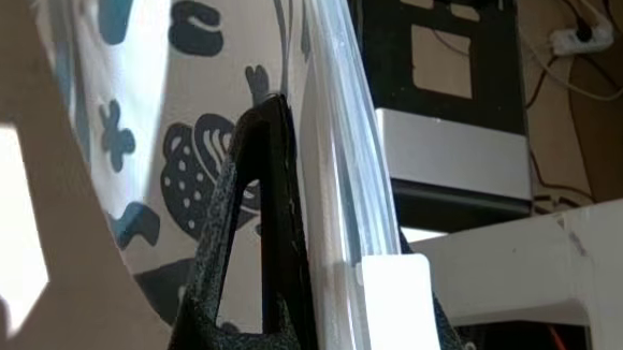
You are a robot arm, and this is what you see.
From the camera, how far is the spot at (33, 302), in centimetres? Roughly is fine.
Somewhere near 23 cm.
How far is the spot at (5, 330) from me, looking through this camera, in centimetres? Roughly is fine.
22 cm.
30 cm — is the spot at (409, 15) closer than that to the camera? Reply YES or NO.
NO
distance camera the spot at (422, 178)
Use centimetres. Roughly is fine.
The spot at (422, 178) sits about 50 cm away.
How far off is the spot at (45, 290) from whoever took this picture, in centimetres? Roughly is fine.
Roughly 23 cm from the viewpoint.
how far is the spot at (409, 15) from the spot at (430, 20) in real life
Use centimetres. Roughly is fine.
roughly 2 cm
